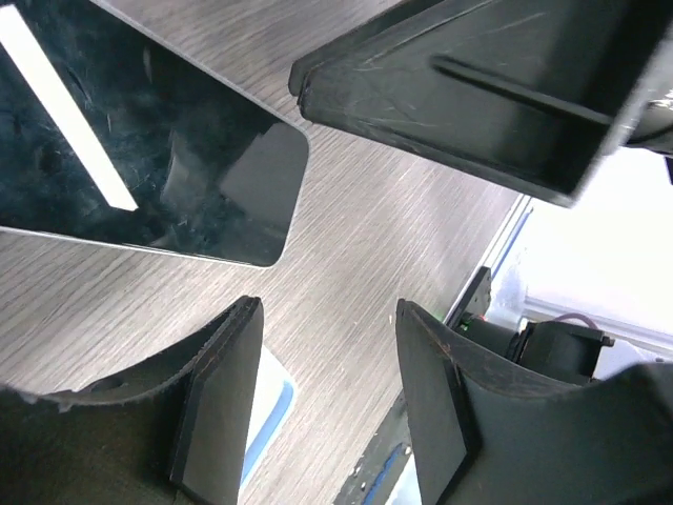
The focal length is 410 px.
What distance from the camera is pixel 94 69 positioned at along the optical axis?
0.122 metres

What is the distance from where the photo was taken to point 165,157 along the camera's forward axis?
0.147 meters

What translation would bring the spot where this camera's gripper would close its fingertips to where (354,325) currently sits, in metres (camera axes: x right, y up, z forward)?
(0.016, -0.033, 0.148)

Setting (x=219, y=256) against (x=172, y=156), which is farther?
(x=219, y=256)

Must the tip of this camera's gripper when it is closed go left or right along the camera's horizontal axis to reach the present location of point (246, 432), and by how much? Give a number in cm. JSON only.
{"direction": "left", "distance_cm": 2.4}

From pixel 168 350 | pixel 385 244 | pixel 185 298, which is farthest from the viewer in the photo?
pixel 385 244

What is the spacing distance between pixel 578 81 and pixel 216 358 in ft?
0.388

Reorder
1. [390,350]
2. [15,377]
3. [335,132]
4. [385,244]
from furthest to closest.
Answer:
1. [390,350]
2. [385,244]
3. [335,132]
4. [15,377]

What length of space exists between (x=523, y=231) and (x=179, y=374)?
0.637 m

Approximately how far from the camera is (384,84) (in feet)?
0.348

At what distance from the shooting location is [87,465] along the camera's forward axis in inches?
1.98

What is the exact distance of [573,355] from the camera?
0.381m

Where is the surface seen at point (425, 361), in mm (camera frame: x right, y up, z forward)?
(22, -27, 103)

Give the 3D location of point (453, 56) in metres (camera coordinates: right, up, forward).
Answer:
(0.030, 0.051, 0.105)

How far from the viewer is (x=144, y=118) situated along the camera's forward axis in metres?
0.137

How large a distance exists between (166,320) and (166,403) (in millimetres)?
115

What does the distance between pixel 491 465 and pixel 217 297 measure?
0.490 ft

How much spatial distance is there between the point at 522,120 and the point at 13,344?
167 millimetres

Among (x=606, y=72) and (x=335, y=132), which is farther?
(x=335, y=132)

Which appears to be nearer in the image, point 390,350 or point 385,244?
point 385,244

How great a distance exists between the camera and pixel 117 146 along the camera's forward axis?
0.133m

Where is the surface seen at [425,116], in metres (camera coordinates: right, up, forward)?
(0.024, 0.037, 0.111)

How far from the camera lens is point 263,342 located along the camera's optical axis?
22.2cm

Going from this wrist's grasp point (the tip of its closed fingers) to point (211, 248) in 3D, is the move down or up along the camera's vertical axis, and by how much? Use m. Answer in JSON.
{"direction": "up", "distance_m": 0.021}

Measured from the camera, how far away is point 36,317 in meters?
0.131

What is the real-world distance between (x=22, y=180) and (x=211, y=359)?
0.258 feet

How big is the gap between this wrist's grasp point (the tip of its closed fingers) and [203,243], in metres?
0.059
